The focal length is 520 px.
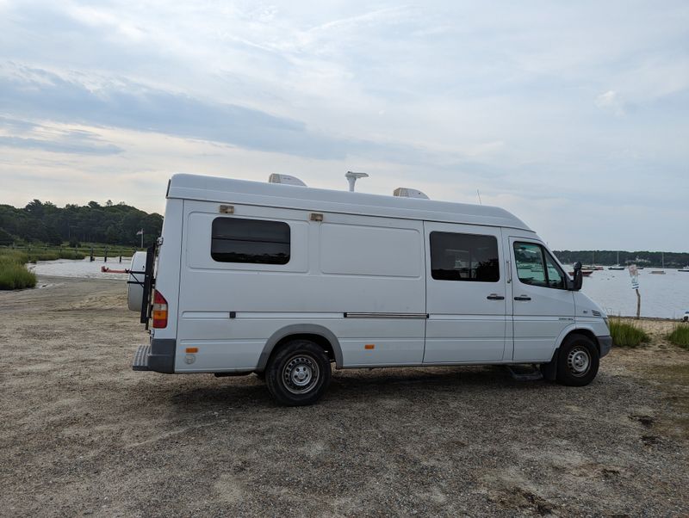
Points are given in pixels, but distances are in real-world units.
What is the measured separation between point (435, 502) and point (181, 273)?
3393 millimetres

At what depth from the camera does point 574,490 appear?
4168 mm

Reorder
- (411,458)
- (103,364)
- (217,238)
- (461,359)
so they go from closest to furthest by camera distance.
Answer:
1. (411,458)
2. (217,238)
3. (461,359)
4. (103,364)

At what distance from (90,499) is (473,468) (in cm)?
305

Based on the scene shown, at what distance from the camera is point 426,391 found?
7176 mm

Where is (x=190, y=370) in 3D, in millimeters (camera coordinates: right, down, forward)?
(-1656, 1201, 5617)

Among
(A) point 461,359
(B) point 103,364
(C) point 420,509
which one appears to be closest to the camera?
(C) point 420,509

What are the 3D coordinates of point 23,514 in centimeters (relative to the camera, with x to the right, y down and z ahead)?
(-218, 174, 355)

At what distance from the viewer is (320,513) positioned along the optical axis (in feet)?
12.1

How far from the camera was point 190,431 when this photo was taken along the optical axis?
17.4ft

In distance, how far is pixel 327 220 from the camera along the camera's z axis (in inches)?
247

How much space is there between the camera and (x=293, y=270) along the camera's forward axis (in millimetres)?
6031

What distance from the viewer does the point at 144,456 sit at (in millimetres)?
4609

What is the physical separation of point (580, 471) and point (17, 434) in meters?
5.23

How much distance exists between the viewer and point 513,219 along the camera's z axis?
7422mm

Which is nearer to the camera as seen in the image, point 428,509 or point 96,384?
point 428,509

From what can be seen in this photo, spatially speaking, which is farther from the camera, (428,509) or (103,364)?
(103,364)

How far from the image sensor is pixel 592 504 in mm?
3928

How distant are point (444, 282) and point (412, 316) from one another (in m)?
0.65

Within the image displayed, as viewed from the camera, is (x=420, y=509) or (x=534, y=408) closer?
(x=420, y=509)

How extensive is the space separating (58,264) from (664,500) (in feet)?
146

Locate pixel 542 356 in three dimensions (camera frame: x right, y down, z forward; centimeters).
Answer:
(281, 139, 741)

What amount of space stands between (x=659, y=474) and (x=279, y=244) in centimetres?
429
